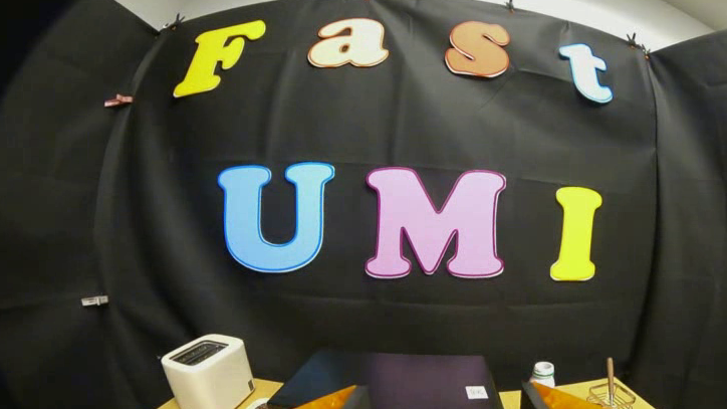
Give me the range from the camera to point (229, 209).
approximately 0.868m

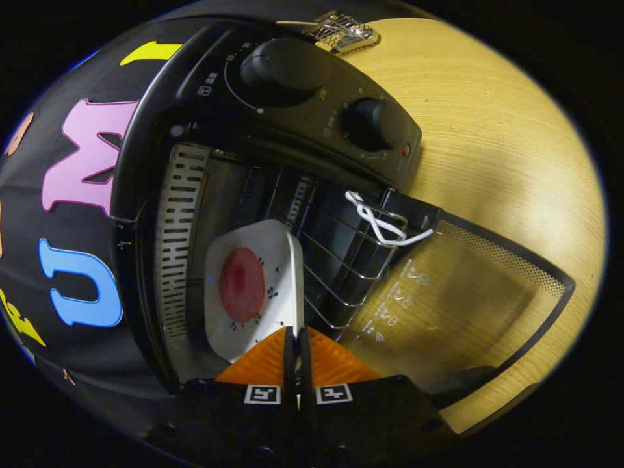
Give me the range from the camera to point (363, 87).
approximately 0.090m

